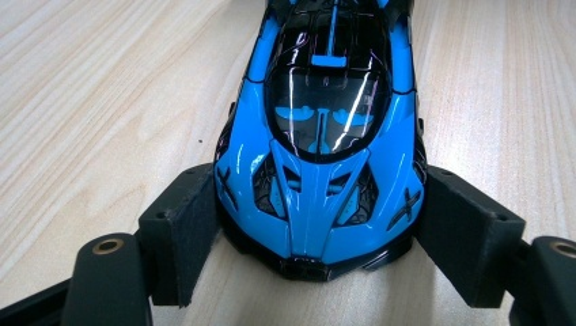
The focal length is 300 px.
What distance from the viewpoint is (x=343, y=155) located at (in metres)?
0.08

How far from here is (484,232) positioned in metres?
0.06

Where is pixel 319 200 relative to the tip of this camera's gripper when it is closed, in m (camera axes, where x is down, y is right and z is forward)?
(0.003, -0.002, -0.034)

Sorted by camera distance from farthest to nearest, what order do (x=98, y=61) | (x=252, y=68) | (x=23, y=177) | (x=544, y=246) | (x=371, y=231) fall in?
1. (x=98, y=61)
2. (x=23, y=177)
3. (x=252, y=68)
4. (x=371, y=231)
5. (x=544, y=246)

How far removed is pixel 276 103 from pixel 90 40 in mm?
141

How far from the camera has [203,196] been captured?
7.7cm

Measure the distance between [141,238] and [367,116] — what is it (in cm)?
6.6

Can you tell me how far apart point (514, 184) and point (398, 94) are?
0.06 metres

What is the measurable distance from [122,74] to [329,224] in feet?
0.44

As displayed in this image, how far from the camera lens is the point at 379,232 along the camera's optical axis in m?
0.08

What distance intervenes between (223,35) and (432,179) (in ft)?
0.43

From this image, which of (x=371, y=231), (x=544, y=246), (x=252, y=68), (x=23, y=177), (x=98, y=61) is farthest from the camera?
(x=98, y=61)

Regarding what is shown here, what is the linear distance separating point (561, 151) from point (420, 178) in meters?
0.08

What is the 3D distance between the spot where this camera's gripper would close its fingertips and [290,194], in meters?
0.04

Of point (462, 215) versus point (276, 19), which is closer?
point (462, 215)

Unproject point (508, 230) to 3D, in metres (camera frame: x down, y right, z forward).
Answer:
(0.014, 0.046, 0.060)

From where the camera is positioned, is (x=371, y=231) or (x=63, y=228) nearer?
(x=371, y=231)

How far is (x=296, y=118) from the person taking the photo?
0.09 m

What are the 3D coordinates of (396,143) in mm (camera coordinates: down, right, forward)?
(-5, 31, 82)

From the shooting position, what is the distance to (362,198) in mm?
78

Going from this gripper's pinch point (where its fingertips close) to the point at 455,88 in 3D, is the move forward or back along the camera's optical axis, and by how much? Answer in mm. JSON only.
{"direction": "forward", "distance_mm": 20}

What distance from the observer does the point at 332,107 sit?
0.09 meters

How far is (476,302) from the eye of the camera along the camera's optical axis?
66 millimetres

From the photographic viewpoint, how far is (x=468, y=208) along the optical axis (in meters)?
0.07

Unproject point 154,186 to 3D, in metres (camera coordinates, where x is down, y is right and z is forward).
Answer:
(0.010, -0.053, 0.118)

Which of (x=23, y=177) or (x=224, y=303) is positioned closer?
(x=224, y=303)

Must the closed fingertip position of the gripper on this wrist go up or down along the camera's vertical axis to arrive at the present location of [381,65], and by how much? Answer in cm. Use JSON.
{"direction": "up", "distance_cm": 3.6}
